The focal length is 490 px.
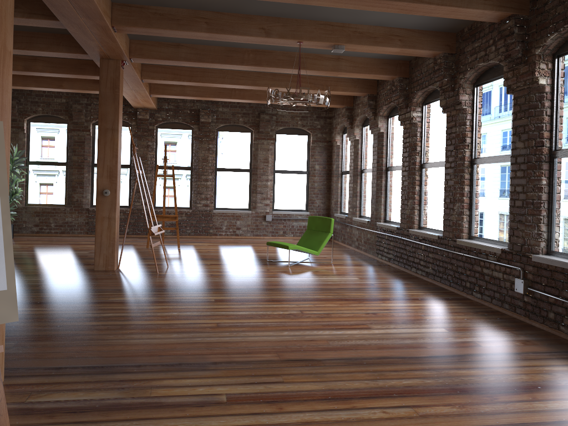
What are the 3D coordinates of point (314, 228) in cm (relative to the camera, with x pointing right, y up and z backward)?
(54, -69, -882)

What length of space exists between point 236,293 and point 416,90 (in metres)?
4.19

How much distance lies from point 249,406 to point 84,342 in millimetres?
1750

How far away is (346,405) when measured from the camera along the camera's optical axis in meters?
2.92

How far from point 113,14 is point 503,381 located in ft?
17.7

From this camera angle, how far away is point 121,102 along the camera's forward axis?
7.35 meters

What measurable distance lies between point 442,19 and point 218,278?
14.6 ft

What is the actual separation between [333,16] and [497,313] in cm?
391

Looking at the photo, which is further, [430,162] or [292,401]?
[430,162]

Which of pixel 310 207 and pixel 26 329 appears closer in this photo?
pixel 26 329

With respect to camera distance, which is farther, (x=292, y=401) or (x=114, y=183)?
(x=114, y=183)

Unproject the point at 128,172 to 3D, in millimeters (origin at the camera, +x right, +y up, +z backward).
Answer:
(-3787, 441, -12003)

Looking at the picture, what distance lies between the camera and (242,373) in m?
3.39

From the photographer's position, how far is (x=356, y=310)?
525 cm

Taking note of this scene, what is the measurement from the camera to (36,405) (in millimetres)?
2807

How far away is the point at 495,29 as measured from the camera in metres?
5.60

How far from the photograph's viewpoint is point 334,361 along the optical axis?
3656 millimetres

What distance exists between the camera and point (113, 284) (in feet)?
20.4

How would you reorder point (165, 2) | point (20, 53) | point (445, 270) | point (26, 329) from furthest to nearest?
point (20, 53) > point (445, 270) > point (165, 2) > point (26, 329)

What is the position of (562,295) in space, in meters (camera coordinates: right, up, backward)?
(2.55, -0.96, -4.51)

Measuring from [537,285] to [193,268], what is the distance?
4761 millimetres

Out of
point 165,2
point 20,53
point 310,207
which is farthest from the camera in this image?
point 310,207

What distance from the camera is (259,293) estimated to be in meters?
5.96
